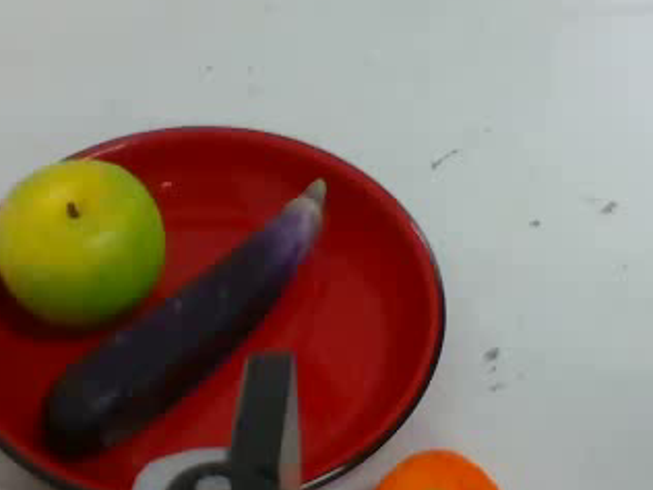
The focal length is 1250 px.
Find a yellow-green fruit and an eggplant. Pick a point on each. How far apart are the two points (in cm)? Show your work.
Yellow-green fruit: at (77, 236), depth: about 60.4 cm
Eggplant: at (149, 364), depth: about 59.3 cm
Offset in the image plane: about 7.1 cm
Depth offset = 60.4 - 59.3 = 1.1 cm
Total distance = sqrt(offset in the image plane^2 + depth offset^2) = sqrt(7.1^2 + 1.1^2) = 7.2 cm
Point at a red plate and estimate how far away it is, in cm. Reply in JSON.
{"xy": [360, 319], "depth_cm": 65.4}
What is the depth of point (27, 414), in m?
0.589
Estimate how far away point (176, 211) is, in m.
0.703
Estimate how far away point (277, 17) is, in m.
0.831
